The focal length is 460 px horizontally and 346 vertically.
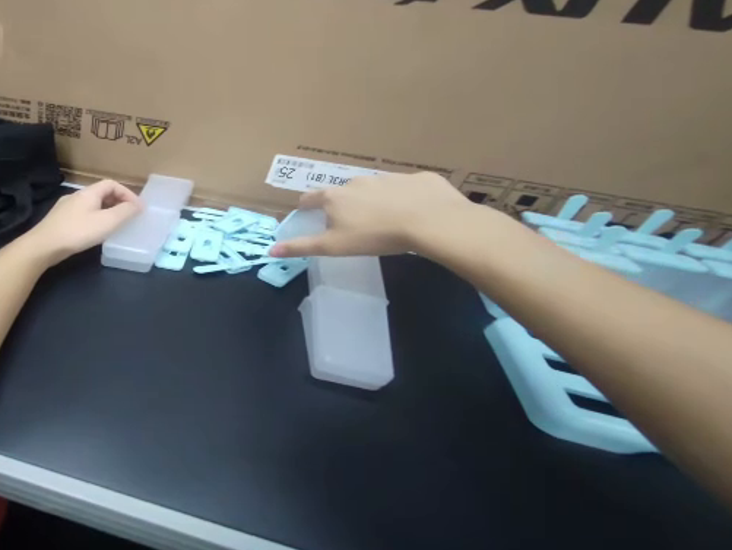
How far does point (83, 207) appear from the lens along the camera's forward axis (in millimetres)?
346

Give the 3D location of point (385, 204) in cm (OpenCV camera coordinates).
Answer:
(1.3, -6.2, 34.4)

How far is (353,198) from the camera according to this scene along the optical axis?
36.1cm

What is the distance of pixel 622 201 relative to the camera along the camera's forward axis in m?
0.582

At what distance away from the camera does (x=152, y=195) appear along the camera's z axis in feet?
1.474

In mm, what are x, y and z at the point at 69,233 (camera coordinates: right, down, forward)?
(-219, -37, 317)

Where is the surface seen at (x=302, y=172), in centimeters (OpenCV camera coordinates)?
(-5.8, -14.0, 50.7)

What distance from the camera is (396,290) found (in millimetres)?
444

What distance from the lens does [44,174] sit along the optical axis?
403 mm

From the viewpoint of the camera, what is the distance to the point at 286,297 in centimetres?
44.6

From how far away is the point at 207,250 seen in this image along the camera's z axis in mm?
438

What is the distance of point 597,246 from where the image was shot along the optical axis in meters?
0.500

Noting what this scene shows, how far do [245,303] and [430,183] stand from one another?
0.631ft
